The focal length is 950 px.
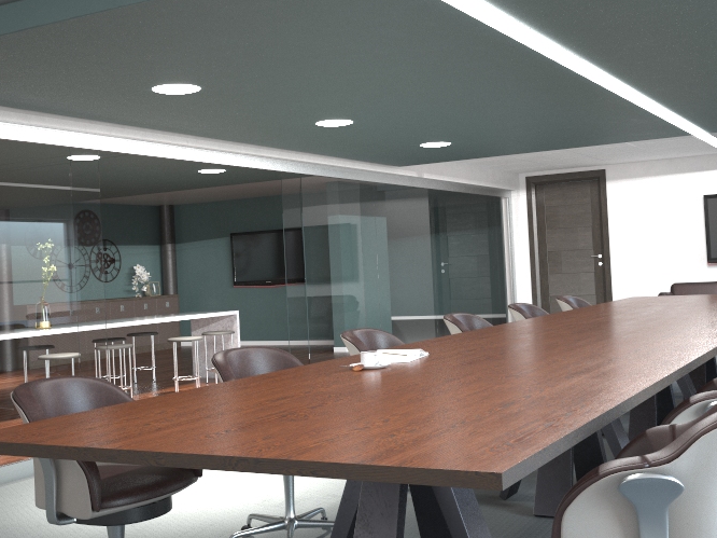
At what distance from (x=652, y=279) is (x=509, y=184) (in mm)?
2098

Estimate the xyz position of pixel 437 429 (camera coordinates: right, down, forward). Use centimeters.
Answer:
(17, 34, 203)

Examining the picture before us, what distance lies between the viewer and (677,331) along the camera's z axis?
426 centimetres

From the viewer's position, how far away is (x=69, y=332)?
5674 millimetres

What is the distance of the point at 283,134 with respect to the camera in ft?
22.0

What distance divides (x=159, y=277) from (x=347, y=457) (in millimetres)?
13654

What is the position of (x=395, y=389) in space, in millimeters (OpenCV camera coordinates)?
(106, 345, 2736)

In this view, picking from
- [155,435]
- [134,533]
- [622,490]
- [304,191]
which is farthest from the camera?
[304,191]

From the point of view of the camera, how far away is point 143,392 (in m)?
9.05

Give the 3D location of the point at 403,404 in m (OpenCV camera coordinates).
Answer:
(0.11, 0.34, 2.43)

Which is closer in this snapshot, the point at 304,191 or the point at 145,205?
the point at 304,191

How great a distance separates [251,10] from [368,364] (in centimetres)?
137

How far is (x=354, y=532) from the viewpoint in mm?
2637

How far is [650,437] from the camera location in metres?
2.28

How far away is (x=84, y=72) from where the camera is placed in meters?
4.44

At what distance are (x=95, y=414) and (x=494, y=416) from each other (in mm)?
1080

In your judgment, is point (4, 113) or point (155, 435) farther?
point (4, 113)

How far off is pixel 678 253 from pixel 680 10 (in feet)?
26.3

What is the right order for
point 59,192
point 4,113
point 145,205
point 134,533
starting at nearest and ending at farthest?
point 134,533
point 4,113
point 59,192
point 145,205

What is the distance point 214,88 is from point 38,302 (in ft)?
5.38

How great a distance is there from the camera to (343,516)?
2.82 m

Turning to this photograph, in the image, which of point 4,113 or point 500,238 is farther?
point 500,238

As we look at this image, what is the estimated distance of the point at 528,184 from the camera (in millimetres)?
12260
